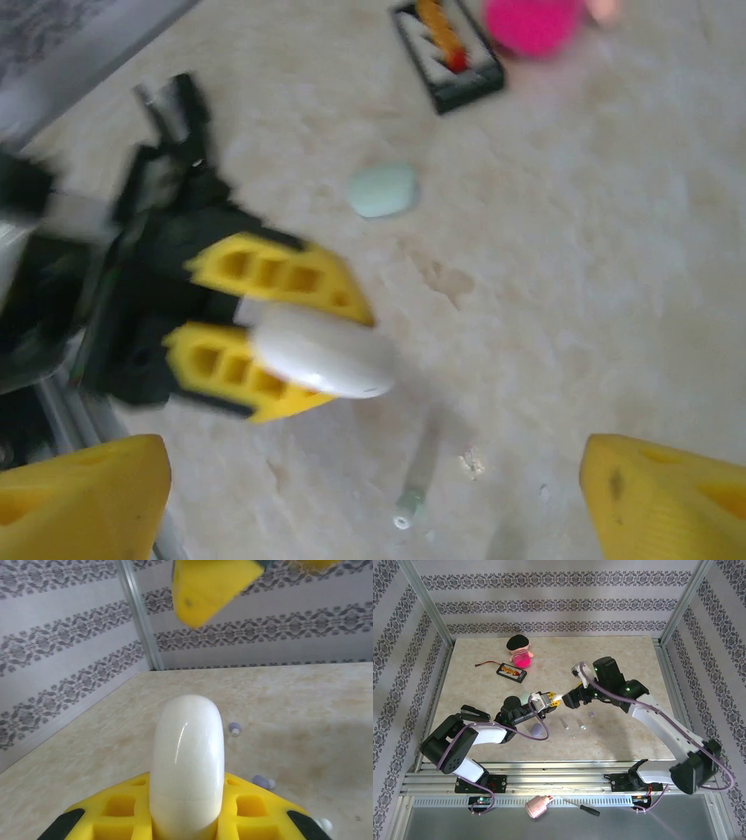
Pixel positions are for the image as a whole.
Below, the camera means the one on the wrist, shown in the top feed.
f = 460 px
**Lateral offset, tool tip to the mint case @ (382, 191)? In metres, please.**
With respect to the gripper tips, the lateral displacement of the mint case @ (382, 191) is 0.009 m right.

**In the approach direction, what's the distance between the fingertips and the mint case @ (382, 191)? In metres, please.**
The forward offset of the mint case @ (382, 191) from the gripper's fingertips along the gripper's axis is 0.303 m.

